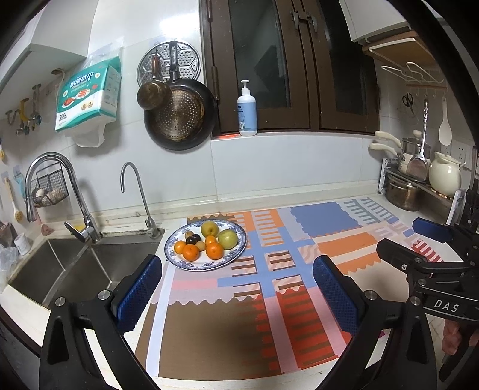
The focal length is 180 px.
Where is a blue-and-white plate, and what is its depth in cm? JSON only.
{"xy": [203, 263], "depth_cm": 40.3}
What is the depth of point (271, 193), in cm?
63.5
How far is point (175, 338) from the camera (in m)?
0.237
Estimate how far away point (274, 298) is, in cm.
30.6
